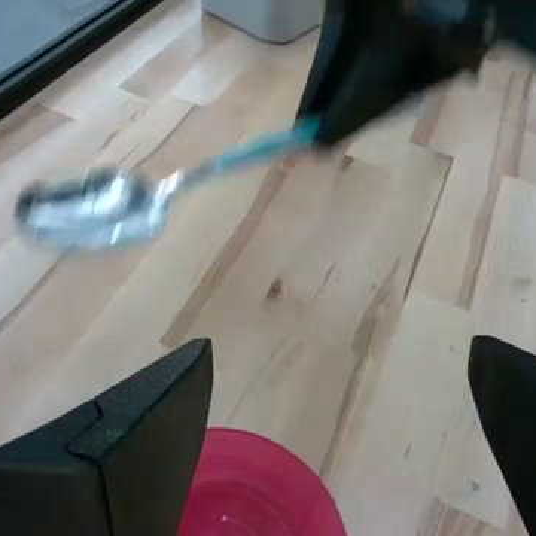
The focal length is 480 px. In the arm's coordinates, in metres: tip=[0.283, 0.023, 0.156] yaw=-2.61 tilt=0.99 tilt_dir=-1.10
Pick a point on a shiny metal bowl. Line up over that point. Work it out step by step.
Shiny metal bowl: pixel (99, 209)
Going straight down, the gripper lands at: (291, 499)
Gap right in the image ~ -0.085 m
Gap up in the image ~ 0.084 m
Image right, in the arm's axes = (cos(yaw), sin(yaw)) = (cos(-2.61), sin(-2.61)) = (-0.862, -0.507)
Image up, in the arm's axes = (-sin(yaw), cos(yaw)) = (0.507, -0.862)
Move = gap right * image right + gap up * image up = -0.085 * (-0.862, -0.507) + 0.084 * (0.507, -0.862) = (0.116, -0.029) m
Target = tip + move = (0.283, 0.023) + (0.116, -0.029) = (0.399, -0.006) m
Distance to move = sqrt(0.116**2 + (-0.029)**2) = 0.120 m
Lined up to begin with (within 0.02 m)? 0.120 >= 0.02, so no
